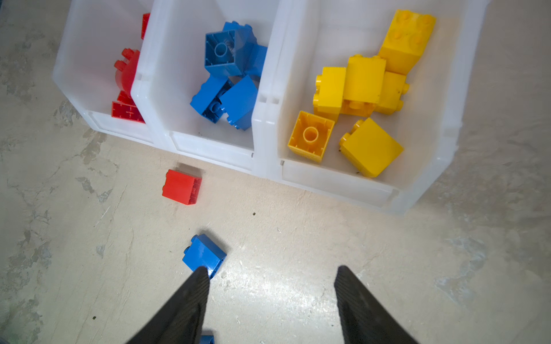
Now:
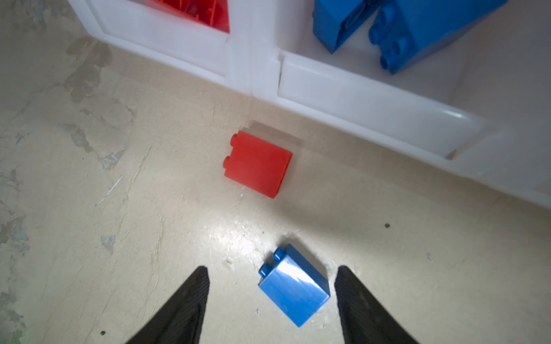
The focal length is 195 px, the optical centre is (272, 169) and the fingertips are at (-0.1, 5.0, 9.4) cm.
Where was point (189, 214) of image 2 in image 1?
[148, 223]
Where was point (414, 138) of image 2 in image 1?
[242, 165]
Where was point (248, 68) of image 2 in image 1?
[159, 139]
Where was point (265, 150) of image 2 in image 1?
[182, 179]
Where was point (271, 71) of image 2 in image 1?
[168, 140]
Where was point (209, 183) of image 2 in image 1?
[158, 202]
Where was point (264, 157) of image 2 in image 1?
[182, 182]
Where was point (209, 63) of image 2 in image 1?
[145, 137]
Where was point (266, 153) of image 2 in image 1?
[183, 180]
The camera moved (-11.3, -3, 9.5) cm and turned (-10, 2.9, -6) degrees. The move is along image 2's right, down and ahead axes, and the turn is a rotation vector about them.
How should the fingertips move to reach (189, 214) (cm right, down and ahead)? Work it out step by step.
Same point in image 1: (148, 223)
Lens distortion: small
Corrected for the turn = (148, 223) rotated by (10, -2.9, 6) degrees = (134, 175)
Shift in x = 134 - 189 = -55 px
Pixels from centre = 134 - 272 = -138 px
Depth = (focal length * move right - pixels from centre * move ahead) / shift = (195 * (-11.3) - (-138) * 9.5) / (-55) = (-2203.5 - (-1311)) / (-55) = -892.5 / (-55) = 16.2 cm
Right of the camera: about -6.9 cm
Down from the camera: about 3.5 cm
Offset = (right, down, depth) - fingertips = (-6.9, 3.5, 16.2) - (-0.1, 5.0, 9.4) = (-6.8, -1.5, 6.8) cm
Between the fingers? no
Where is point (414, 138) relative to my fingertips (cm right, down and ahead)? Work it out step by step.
Same point in image 1: (242, 165)
Lens distortion: small
Corrected for the turn = (242, 165) rotated by (10, -2.9, 6) degrees = (233, 127)
Shift in x = 233 - 414 = -181 px
Pixels from centre = 233 - 272 = -39 px
Depth = (focal length * move right - pixels from centre * move ahead) / shift = (195 * (-11.3) - (-39) * 9.5) / (-181) = (-2203.5 - (-370.5)) / (-181) = -1833 / (-181) = 10.1 cm
Right of the camera = (x - centre x) * depth / focal length = (414 - 272) * 10.1 / 195 = 7.4 cm
Down from the camera = (y - centre y) * depth / focal length = (138 - 169) * 10.1 / 195 = -1.6 cm
Offset = (right, down, depth) - fingertips = (7.4, -1.6, 10.1) - (-0.1, 5.0, 9.4) = (7.5, -6.6, 0.7) cm
Between the fingers? no
